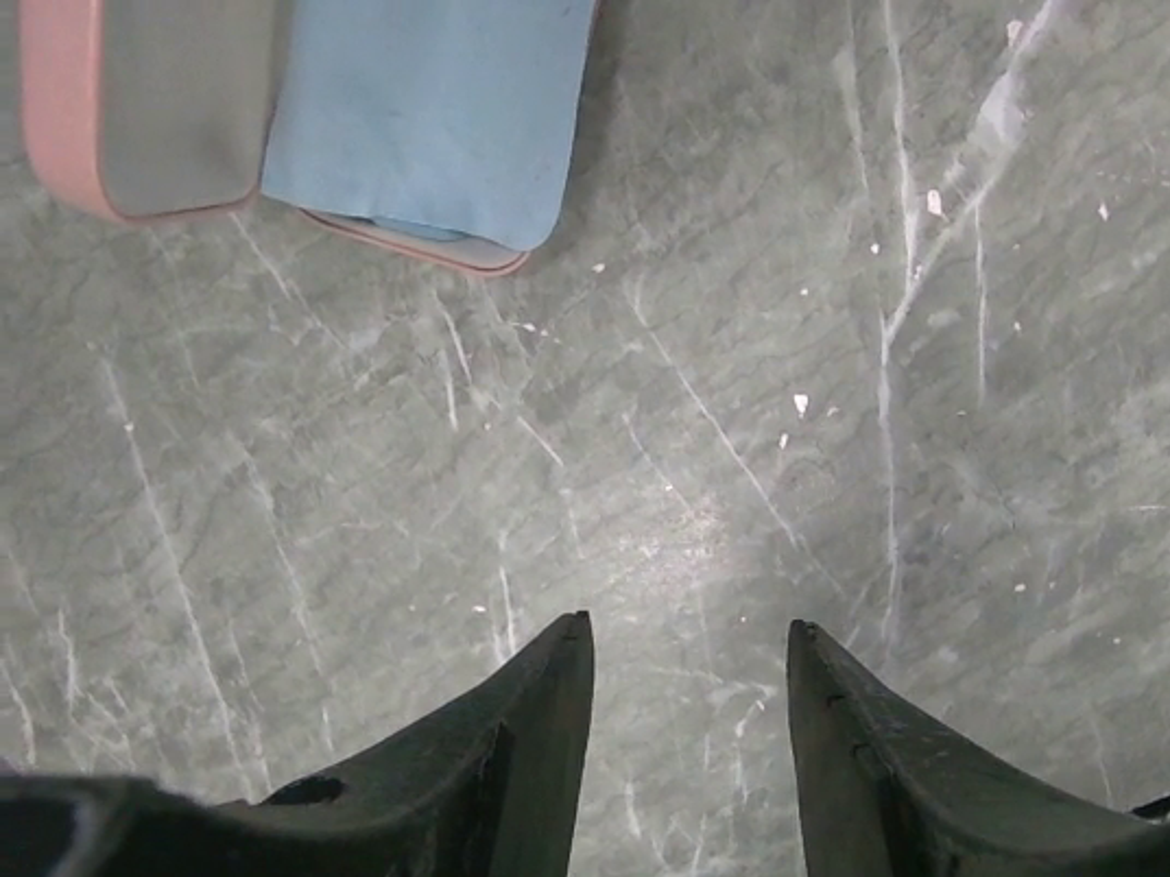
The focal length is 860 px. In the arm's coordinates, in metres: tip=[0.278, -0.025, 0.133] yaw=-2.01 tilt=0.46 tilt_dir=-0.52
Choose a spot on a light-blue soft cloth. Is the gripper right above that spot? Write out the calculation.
Light-blue soft cloth: pixel (424, 110)
Spot straight below the gripper: (691, 429)
Gap right in the picture: about -0.069 m
Gap up in the picture: about 0.090 m
Picture right, in the arm's axes = (cos(yaw), sin(yaw)) = (cos(-2.01), sin(-2.01)) = (-0.425, -0.905)
Picture up, in the arm's axes = (-sin(yaw), cos(yaw)) = (0.905, -0.425)
Move = gap right * picture right + gap up * picture up = -0.069 * (-0.425, -0.905) + 0.090 * (0.905, -0.425) = (0.111, 0.024) m
Target = tip + move = (0.278, -0.025) + (0.111, 0.024) = (0.389, -0.001) m
Length of the move = sqrt(0.111^2 + 0.024^2) = 0.114 m
Lined up (within 0.02 m)? 0.114 >= 0.02, so no
